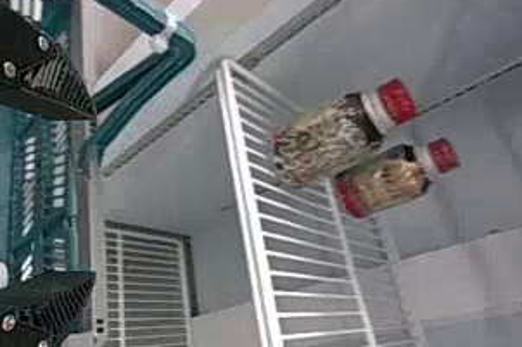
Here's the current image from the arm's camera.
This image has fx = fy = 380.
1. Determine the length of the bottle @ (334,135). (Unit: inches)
5.1 inches
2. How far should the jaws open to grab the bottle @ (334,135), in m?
0.057 meters
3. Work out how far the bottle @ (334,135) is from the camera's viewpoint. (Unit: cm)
33.1 centimeters
